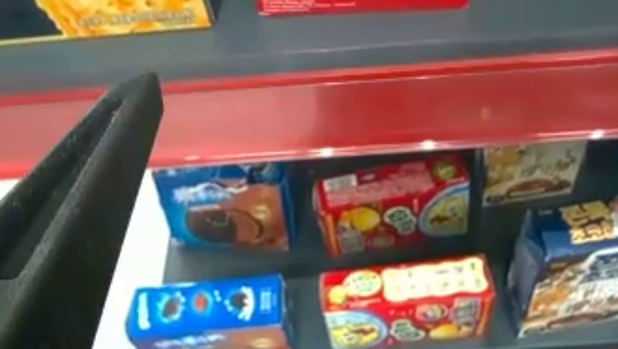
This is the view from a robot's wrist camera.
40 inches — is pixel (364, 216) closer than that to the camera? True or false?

True.

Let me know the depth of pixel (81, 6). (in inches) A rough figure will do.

10

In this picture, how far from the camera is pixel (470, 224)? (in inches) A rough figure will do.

23

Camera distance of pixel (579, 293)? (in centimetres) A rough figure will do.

49

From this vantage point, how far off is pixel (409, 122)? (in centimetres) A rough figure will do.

26

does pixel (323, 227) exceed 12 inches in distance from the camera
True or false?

True.

